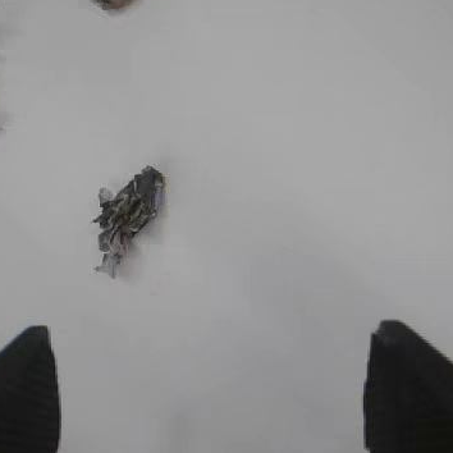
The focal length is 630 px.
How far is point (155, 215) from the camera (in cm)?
30.5
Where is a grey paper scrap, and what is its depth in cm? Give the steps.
Pixel: (136, 205)
Edge pixels: (99, 245), (152, 168)
Size in pixels = √((152 − 99)² + (245 − 168)²) = 93 px
Actual size ≈ 4.5 cm
Depth = focal length × actual size ÷ size in pixels = 630 × 4.5 ÷ 93 = 30.5 cm
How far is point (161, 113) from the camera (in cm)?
31.6
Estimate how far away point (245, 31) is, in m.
0.317
